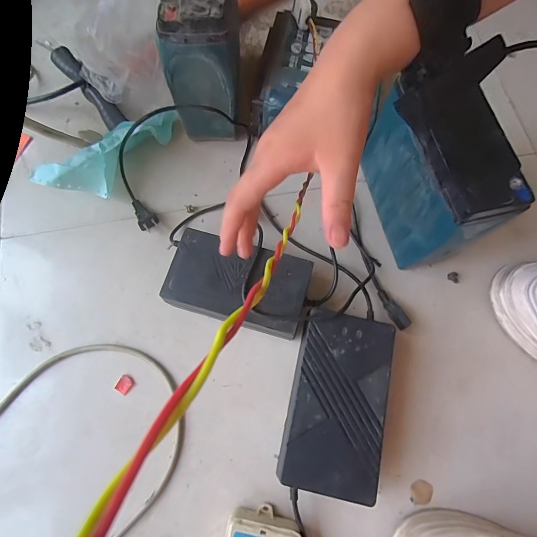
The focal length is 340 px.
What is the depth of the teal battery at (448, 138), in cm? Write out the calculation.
Edge pixels: (454, 42), (454, 248)
Actual size ≈ 25.0 cm
Apparent size = 248 − 42 = 206 px
Depth = focal length × actual size ÷ apparent size = 340 × 25.0 ÷ 206 = 41.3 cm
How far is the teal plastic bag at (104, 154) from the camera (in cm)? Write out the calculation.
Edge pixels: (38, 184), (176, 112)
Actual size ≈ 21.4 cm
Apparent size = √((176 − 38)² + (184 − 112)²) = 156 px
Depth = focal length × actual size ÷ apparent size = 340 × 21.4 ÷ 156 = 46.6 cm
